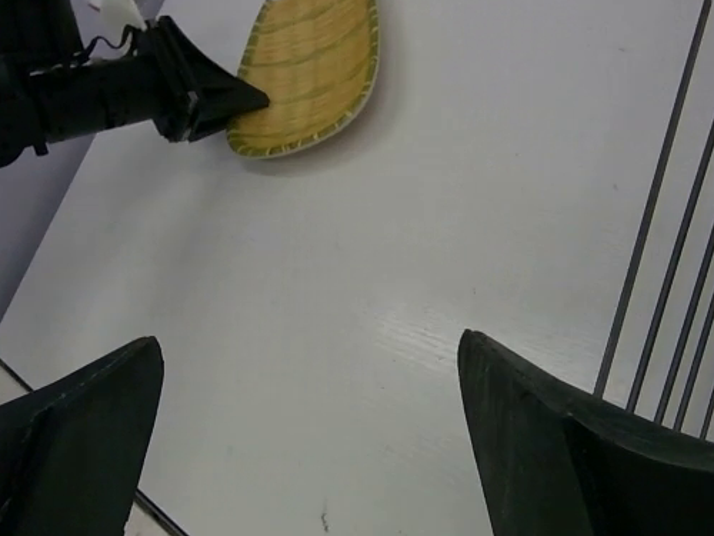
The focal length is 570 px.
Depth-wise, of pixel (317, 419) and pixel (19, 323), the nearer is pixel (317, 419).
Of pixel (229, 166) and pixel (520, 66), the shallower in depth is pixel (520, 66).
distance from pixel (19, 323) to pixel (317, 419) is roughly nineteen inches
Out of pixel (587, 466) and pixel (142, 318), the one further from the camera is pixel (142, 318).
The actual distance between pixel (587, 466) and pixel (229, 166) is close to twenty-one inches.
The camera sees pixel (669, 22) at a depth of fifteen inches.
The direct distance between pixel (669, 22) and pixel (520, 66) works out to four inches.
